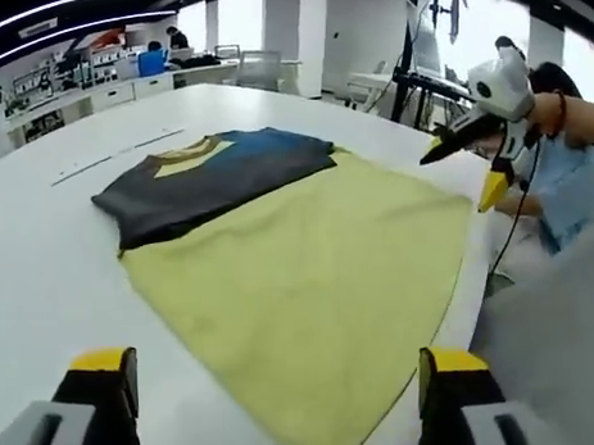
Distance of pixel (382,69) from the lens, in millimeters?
2798
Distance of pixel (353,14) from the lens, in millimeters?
3956
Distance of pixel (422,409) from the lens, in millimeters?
77
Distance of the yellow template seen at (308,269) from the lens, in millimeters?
220
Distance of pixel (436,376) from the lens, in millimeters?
77
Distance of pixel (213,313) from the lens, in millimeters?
177
